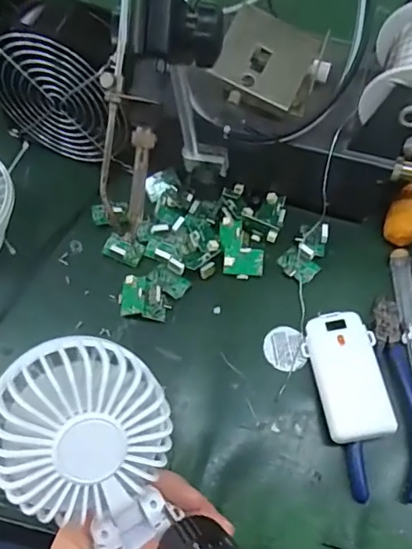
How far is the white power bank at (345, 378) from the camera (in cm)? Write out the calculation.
Edge pixels: (331, 312), (366, 440)
True size ≈ 9.5 cm
Apparent size = √((366 - 331)² + (440 - 312)²) = 133 px
Focal length ≈ 520 px
Distance = focal length · true size / apparent size = 520 · 9.5 / 133 = 37.1 cm
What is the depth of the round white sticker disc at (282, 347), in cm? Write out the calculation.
Edge pixels: (285, 326), (285, 373)
True size ≈ 3.6 cm
Apparent size = 373 - 326 = 47 px
Distance = focal length · true size / apparent size = 520 · 3.6 / 47 = 39.8 cm
